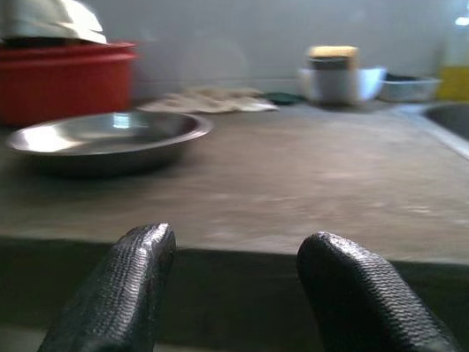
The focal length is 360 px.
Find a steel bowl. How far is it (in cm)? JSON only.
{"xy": [110, 144], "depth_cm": 40.6}
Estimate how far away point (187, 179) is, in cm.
29.9
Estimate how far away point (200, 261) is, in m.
0.20
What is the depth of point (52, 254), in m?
0.22
